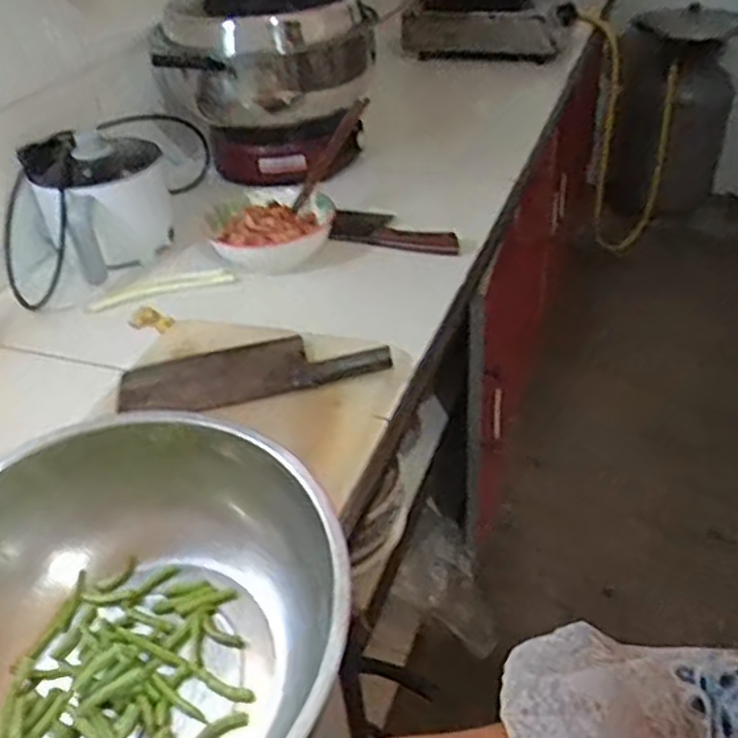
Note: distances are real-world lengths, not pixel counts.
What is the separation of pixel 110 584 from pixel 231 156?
2.606 feet

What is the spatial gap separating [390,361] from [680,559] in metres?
0.997

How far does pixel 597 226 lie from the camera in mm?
2069

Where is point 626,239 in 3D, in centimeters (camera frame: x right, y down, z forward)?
(73.2, -36.9, 213.3)

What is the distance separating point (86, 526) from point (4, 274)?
0.553m

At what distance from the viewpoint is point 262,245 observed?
0.969 meters

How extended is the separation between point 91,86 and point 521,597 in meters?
1.102

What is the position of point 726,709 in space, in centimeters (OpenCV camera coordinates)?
(16.2, 15.4, 33.9)

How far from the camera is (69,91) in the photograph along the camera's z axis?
1044mm

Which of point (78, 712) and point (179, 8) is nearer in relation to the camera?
point (78, 712)

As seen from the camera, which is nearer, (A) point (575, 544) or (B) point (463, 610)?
(B) point (463, 610)

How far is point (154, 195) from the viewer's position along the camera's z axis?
1.021 meters

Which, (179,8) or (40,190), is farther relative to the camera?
(179,8)

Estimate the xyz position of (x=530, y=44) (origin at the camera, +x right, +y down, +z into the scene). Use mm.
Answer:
(393, -791, 1829)

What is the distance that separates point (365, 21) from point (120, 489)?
2.969 feet

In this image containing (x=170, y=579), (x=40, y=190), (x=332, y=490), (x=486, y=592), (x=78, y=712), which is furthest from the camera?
(x=486, y=592)

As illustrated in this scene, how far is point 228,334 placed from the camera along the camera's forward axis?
847 millimetres

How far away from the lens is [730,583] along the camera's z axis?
57.20 inches

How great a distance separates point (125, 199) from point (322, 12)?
0.439 m

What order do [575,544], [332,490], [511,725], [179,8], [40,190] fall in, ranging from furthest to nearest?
[575,544], [179,8], [40,190], [332,490], [511,725]

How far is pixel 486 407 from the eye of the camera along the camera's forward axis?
47.13 inches

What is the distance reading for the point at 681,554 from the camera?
147.5 cm

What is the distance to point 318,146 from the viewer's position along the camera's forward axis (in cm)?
120.9
